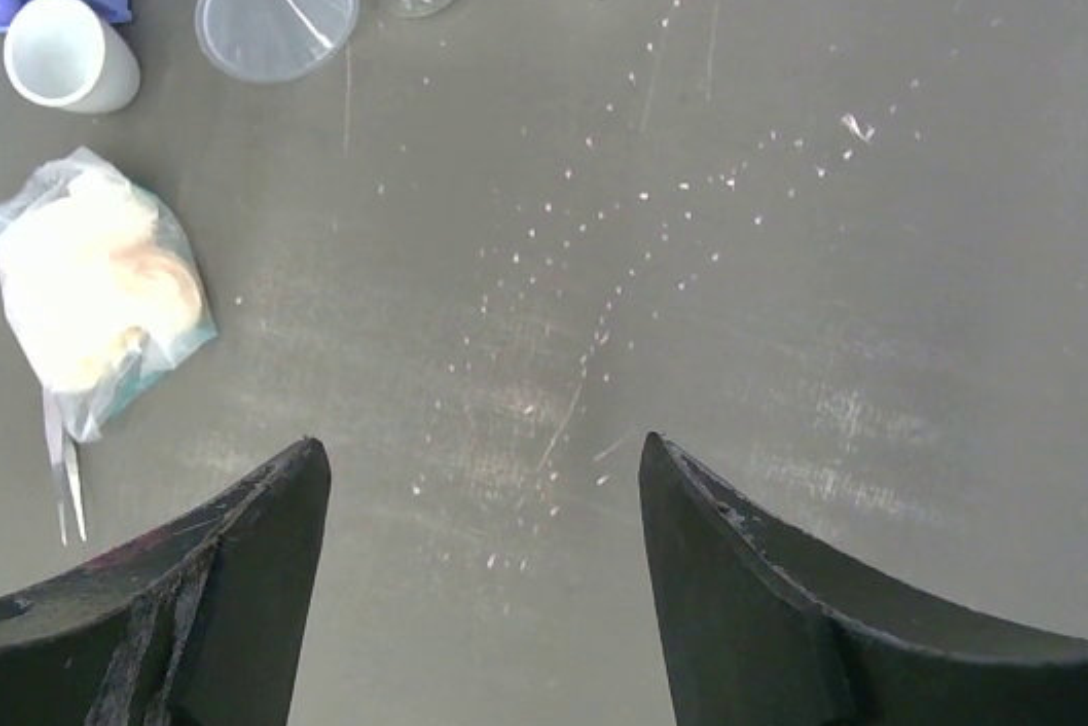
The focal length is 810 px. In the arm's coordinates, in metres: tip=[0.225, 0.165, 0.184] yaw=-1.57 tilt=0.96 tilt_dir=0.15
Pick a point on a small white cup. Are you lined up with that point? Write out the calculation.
Small white cup: at (66, 60)
Spot straight below the gripper: (576, 427)
Offset right in the picture ≈ -0.205 m
Offset up in the picture ≈ 0.147 m
Picture right, in the arm's axes = (cos(yaw), sin(yaw)) = (cos(-1.57), sin(-1.57)) = (0.001, -1.000)
Picture up, in the arm's axes = (-sin(yaw), cos(yaw)) = (1.000, 0.001)
Move = offset right × picture right + offset up × picture up = -0.205 × (0.001, -1.000) + 0.147 × (1.000, 0.001) = (0.147, 0.205) m
Target = tip + move = (0.225, 0.165) + (0.147, 0.205) = (0.372, 0.370) m
Length of the move = √(0.147² + 0.205²) = 0.252 m
Lined up (within 0.02 m)? 0.252 ≥ 0.02, so no
